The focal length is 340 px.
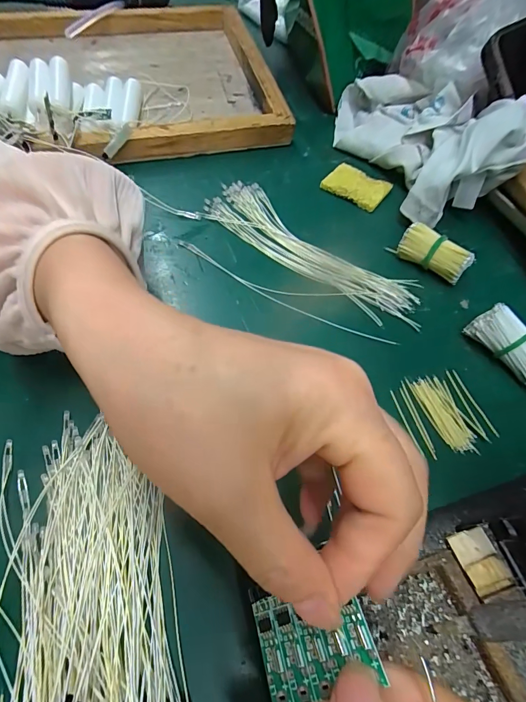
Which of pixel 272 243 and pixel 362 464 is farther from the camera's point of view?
pixel 272 243

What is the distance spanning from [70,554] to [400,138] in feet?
1.35

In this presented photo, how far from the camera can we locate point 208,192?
12.80 inches

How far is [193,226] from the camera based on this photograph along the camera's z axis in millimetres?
309

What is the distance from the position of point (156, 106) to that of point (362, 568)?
46.1 cm

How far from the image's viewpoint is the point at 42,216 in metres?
0.15

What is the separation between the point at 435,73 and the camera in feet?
1.11

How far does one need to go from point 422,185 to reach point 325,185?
8.1 cm

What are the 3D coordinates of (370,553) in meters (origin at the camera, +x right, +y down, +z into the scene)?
(0.032, 0.061, 0.099)

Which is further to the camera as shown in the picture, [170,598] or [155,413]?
[170,598]

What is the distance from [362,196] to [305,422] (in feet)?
0.95

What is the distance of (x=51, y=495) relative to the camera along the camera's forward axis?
0.17 meters

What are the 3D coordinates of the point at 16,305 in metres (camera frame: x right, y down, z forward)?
(-0.114, -0.020, 0.151)

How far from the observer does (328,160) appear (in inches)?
14.60

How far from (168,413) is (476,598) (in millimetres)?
172

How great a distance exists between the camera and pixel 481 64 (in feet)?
1.06

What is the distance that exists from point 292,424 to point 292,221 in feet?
0.86

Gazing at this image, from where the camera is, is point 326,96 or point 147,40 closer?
point 326,96

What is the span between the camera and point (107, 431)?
0.19 m

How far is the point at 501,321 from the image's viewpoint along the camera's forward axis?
0.783ft

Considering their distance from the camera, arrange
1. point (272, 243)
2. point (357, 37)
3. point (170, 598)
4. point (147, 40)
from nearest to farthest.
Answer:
1. point (170, 598)
2. point (272, 243)
3. point (357, 37)
4. point (147, 40)

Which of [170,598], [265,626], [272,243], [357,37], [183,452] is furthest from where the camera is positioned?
[357,37]

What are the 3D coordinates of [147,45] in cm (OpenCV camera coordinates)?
(-15.3, -38.7, 48.1)
